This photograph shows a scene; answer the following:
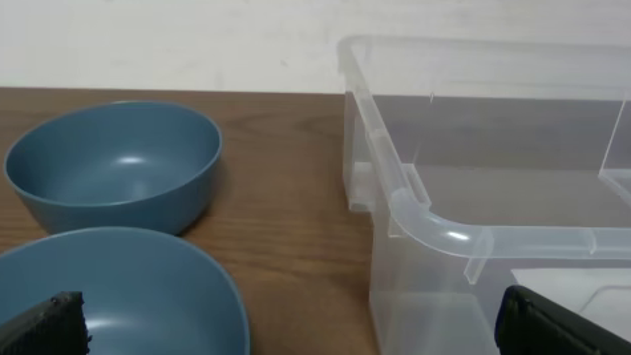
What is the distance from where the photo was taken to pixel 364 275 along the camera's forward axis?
32.4 centimetres

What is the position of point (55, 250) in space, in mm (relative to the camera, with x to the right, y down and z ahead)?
(-153, 43, 243)

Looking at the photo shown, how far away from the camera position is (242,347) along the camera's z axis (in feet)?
0.65

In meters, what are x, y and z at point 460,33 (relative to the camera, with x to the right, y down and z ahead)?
(0.189, -0.189, 0.573)

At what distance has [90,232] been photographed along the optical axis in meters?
0.25

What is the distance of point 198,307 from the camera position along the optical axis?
0.802 ft

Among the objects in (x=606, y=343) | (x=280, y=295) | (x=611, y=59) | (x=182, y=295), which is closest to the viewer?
(x=606, y=343)

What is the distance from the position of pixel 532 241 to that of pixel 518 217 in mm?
247

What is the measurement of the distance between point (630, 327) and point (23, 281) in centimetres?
31.3

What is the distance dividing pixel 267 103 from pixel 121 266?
35.5cm

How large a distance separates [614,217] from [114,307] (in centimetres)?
42.3

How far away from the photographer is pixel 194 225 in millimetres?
356

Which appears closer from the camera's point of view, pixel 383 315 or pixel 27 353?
pixel 27 353

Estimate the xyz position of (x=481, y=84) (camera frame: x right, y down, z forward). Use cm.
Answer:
(15.5, -8.8, 41.4)

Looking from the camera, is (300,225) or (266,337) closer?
(266,337)

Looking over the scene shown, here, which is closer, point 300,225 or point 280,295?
point 280,295

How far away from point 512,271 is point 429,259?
0.03m

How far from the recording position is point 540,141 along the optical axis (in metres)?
0.46

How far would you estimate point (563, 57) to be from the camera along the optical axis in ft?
1.35

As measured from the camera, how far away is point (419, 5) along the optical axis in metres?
0.55

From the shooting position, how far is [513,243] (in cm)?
17.2

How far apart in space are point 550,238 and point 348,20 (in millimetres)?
440

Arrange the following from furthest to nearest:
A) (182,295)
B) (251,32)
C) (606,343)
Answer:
(251,32), (182,295), (606,343)
